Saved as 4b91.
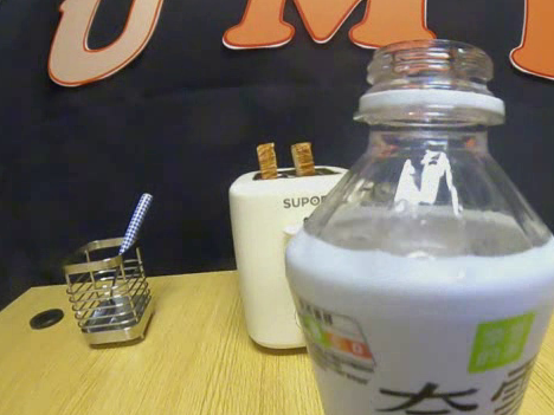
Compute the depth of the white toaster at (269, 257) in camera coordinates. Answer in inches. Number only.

11.5

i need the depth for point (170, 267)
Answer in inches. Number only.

24.3

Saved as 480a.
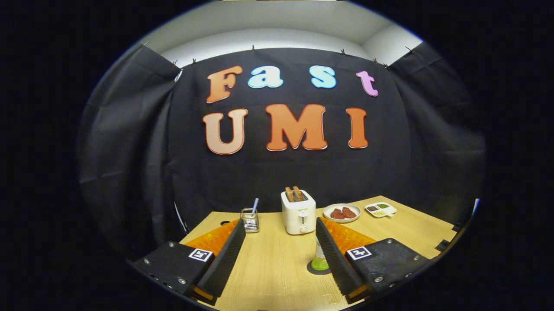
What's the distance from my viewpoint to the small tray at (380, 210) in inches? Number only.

21.6

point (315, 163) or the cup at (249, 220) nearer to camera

cup at (249, 220)

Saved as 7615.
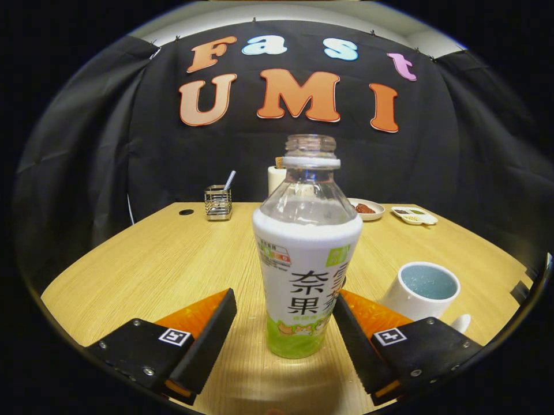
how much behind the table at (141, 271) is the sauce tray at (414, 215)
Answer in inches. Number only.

9.6

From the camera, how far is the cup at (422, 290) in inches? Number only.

5.7

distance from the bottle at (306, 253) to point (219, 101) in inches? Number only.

32.5

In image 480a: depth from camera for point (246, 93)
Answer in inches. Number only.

29.4

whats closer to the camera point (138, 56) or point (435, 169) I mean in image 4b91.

point (435, 169)

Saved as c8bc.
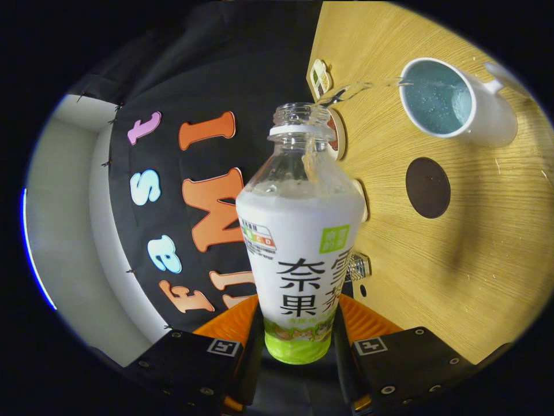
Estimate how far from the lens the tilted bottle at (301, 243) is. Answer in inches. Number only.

2.7

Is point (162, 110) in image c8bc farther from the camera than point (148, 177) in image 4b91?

Yep

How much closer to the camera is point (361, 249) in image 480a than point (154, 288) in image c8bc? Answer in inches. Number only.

31.0

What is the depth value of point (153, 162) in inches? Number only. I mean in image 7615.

28.5

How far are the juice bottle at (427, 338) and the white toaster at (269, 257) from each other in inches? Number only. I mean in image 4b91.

9.3

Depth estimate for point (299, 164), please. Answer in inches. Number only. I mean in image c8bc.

3.0

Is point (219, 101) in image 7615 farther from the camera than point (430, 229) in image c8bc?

Yep

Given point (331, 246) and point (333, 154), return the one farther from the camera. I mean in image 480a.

point (333, 154)

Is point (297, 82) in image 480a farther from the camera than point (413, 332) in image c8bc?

Yep

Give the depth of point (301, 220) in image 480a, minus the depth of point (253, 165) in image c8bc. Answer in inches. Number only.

-10.2

